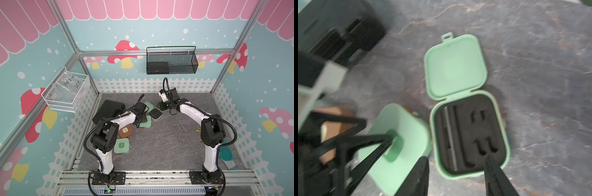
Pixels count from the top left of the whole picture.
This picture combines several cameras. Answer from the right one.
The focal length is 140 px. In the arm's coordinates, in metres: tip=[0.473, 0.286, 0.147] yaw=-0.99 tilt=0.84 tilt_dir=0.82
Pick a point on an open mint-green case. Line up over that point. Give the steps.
Open mint-green case: pixel (468, 133)
Where the gripper would land: (479, 154)
Error right in the picture ≈ -0.017 m
Error up in the picture ≈ 0.028 m
Picture right, in the arm's axes = (cos(yaw), sin(yaw)) = (cos(-0.99), sin(-0.99)) = (0.549, -0.836)
Picture up, in the arm's axes = (-sin(yaw), cos(yaw)) = (0.836, 0.549)
Move = error right · picture right + error up · picture up = -0.017 · (0.549, -0.836) + 0.028 · (0.836, 0.549) = (0.014, 0.030) m
Target = tip + move = (0.473, 0.286) + (0.014, 0.030) = (0.487, 0.316) m
Distance to move = √(0.014² + 0.030²) = 0.033 m
Lined up to begin with (within 0.02 m)? 0.033 ≥ 0.02, so no
